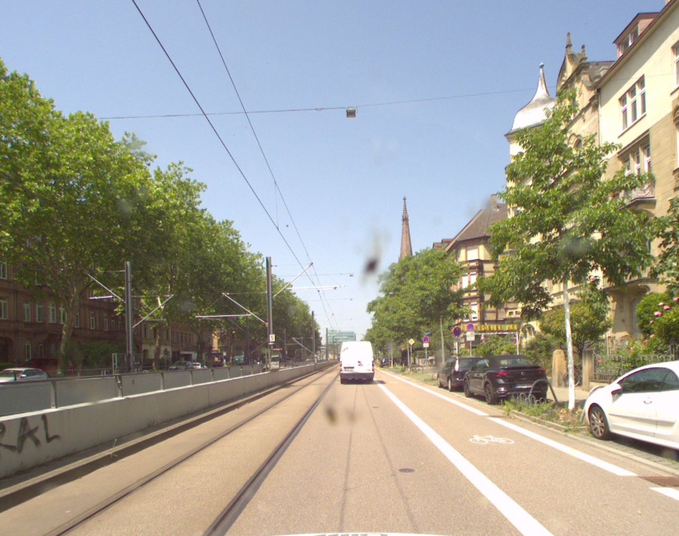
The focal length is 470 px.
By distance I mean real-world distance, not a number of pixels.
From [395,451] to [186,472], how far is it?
10.9ft

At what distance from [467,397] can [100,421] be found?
12990mm

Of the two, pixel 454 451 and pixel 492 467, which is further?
pixel 454 451

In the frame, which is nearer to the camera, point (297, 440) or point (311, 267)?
point (297, 440)

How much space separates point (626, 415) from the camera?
723 cm

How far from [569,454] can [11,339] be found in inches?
2011

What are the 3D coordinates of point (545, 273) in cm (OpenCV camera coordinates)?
(492, 16, 1129)

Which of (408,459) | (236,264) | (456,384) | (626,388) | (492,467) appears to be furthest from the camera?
(236,264)

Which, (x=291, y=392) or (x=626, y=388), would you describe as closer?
(x=626, y=388)

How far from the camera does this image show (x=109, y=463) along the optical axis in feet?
22.0

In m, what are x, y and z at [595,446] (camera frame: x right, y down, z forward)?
(4.37, 2.98, 7.54)

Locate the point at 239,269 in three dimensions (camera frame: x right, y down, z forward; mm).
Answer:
(-13401, 478, 63845)

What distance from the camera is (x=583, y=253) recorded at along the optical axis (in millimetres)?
11153

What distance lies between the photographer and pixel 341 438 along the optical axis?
8.51m

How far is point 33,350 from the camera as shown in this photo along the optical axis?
46.5m

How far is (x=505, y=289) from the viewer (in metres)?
11.0

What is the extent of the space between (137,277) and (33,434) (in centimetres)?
3086

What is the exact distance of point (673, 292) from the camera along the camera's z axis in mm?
10109

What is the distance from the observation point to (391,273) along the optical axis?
69.3 metres

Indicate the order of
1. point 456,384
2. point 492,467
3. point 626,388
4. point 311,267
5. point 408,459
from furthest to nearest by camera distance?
1. point 311,267
2. point 456,384
3. point 626,388
4. point 408,459
5. point 492,467

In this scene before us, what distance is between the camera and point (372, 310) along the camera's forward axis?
234ft

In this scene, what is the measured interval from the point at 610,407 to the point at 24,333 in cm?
5187

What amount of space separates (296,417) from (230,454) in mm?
4781
